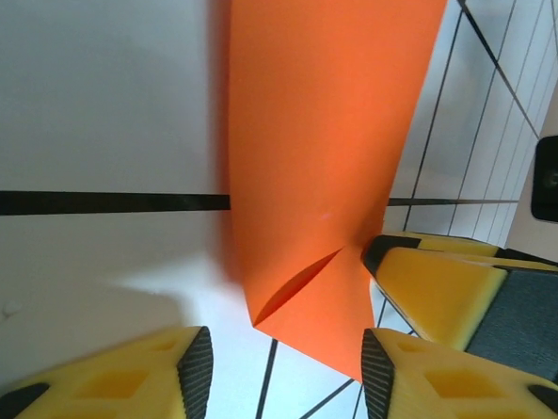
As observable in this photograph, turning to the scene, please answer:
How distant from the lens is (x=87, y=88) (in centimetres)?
6.2

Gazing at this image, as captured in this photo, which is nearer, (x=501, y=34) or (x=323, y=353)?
(x=323, y=353)

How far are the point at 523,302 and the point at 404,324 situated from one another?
13.9 cm

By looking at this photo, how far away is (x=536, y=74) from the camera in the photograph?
0.402 metres

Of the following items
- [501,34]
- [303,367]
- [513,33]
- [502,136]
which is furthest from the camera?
[502,136]

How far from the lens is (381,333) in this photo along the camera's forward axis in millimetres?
84

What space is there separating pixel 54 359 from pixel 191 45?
0.067 m

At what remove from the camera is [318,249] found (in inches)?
5.04

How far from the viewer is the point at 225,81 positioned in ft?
0.274

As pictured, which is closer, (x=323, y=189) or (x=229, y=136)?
(x=229, y=136)

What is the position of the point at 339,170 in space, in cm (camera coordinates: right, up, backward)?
(2.0, 1.3, -12.4)

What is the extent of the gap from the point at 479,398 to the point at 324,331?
93mm

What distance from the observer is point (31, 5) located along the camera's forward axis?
5.4cm

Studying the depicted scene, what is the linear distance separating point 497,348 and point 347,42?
0.353 ft

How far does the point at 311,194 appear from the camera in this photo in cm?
11.5

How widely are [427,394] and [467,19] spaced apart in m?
0.196

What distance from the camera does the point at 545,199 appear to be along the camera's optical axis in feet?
0.589

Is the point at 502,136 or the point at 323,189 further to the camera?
the point at 502,136

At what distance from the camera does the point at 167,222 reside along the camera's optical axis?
82mm

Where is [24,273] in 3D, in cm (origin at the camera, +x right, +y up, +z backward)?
(-4.3, -1.1, -6.3)

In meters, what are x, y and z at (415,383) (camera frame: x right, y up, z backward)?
(0.024, -0.031, -0.065)

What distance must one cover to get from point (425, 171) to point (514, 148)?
28.8cm

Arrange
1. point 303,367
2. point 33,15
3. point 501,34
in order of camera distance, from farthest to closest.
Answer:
point 501,34
point 303,367
point 33,15
